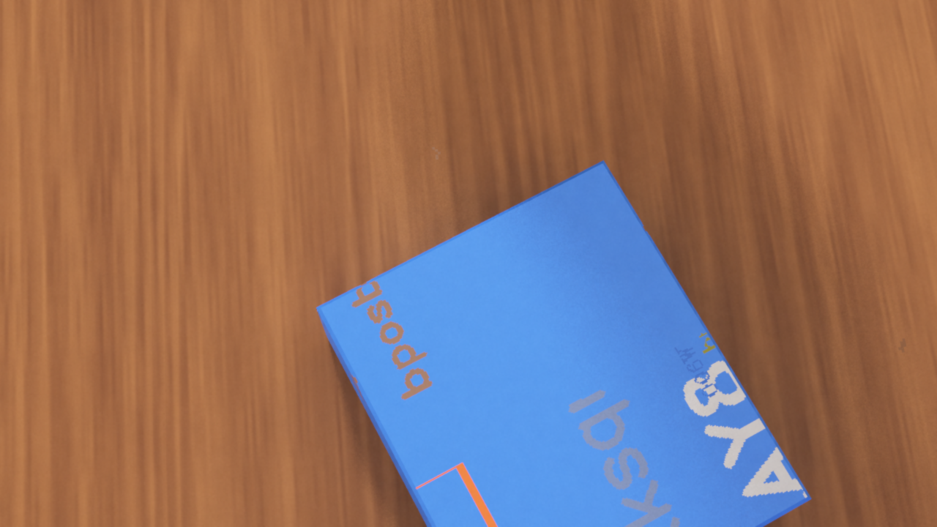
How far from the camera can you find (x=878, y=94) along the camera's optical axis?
346mm

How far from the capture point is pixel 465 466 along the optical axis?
289 millimetres

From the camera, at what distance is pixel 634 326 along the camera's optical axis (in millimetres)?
299

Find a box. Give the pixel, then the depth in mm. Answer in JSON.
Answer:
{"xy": [557, 378], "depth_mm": 295}

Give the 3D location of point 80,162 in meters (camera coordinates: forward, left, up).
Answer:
(0.339, 0.097, 0.025)

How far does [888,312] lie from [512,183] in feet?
0.318

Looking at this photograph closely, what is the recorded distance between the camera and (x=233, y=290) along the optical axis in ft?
1.081

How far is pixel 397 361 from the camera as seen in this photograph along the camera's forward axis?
296mm

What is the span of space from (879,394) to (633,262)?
71 mm

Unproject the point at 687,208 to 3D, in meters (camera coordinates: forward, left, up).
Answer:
(0.337, -0.054, 0.014)

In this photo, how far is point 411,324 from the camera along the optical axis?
0.980 feet

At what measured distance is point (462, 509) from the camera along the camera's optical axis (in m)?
0.287

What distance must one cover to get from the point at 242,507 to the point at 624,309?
99mm

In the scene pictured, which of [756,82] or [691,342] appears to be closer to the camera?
[691,342]

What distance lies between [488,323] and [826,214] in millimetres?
96

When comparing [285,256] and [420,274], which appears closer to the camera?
[420,274]

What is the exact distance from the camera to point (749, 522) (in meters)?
0.286
